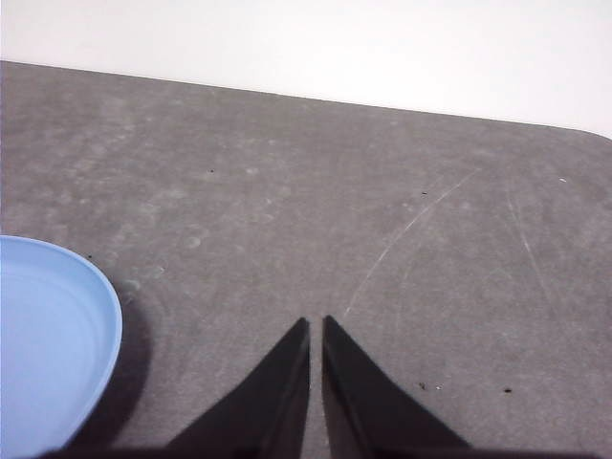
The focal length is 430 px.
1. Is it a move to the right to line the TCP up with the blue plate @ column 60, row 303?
nope
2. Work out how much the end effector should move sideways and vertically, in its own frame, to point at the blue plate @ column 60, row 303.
left by 158 millimeters and down by 69 millimeters
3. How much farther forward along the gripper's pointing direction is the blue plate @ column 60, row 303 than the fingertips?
~131 millimeters
